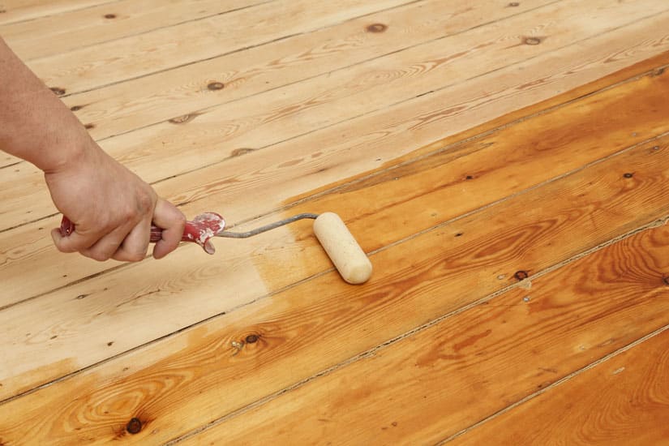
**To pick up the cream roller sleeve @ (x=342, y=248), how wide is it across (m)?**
0.03 m

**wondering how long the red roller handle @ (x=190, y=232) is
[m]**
0.17 m

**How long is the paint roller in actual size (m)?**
0.35 m

